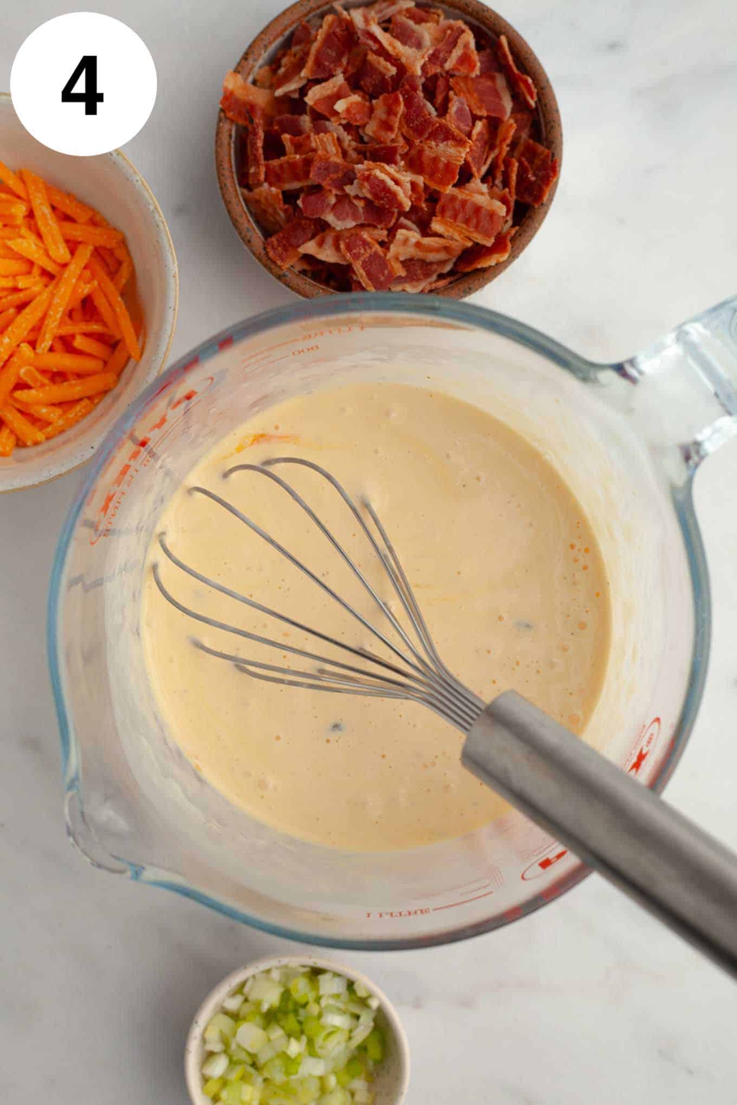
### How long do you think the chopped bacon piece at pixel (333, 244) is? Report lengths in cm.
Maybe 2.4 centimetres.

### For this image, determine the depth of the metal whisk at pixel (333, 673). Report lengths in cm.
Somewhere near 40.0 centimetres.

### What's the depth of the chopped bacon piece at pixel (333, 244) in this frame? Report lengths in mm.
415 millimetres from the camera.

